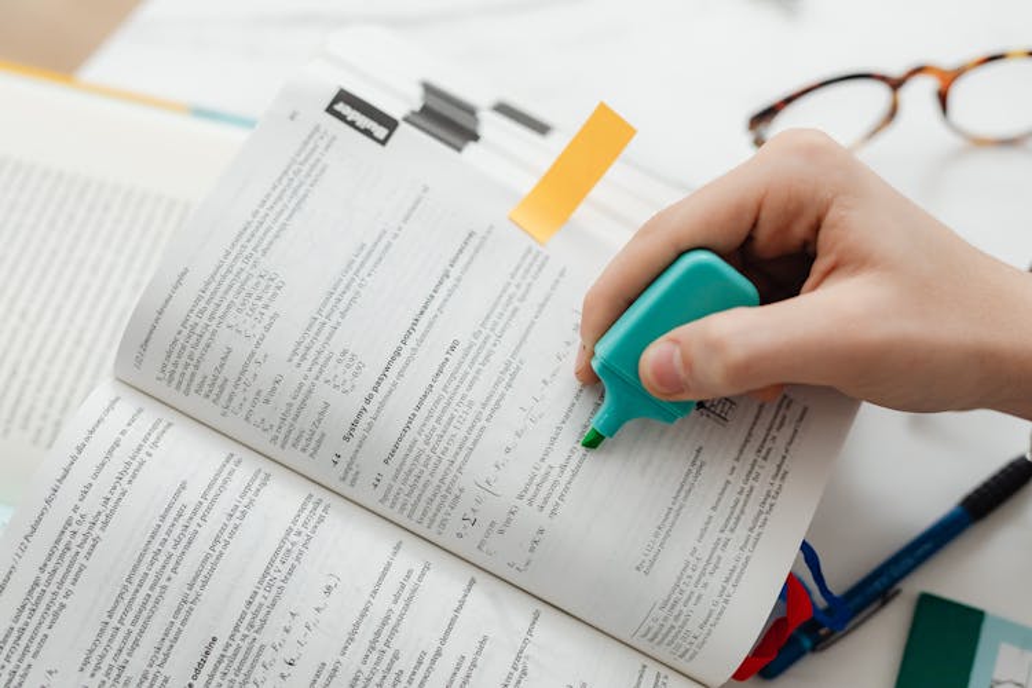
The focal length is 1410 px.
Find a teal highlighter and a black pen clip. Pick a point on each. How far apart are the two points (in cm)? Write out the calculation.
Teal highlighter: at (654, 321), depth ~ 47.3 cm
Black pen clip: at (855, 622), depth ~ 53.1 cm
Difference across the image ~ 13.9 cm
Depth difference = 53.1 - 47.3 = 5.8 cm
Distance = sqrt(difference across the image**2 + depth difference**2) = sqrt(13.9**2 + 5.8**2) = 15.1 cm
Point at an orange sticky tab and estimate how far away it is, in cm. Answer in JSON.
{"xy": [573, 174], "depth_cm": 53.3}
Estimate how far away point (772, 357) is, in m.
0.456
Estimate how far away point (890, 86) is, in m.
0.583
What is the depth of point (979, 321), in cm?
47.4
